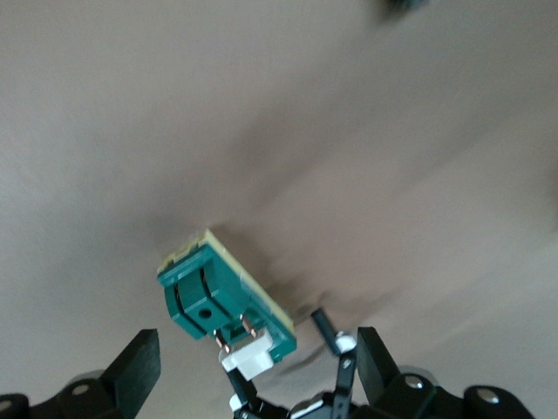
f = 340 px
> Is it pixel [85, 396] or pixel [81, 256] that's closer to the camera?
Pixel [85, 396].
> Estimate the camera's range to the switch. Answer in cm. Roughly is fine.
About 21cm.
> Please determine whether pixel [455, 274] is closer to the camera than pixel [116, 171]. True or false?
False.
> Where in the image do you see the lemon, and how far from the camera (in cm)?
This photo doesn't show any lemon.
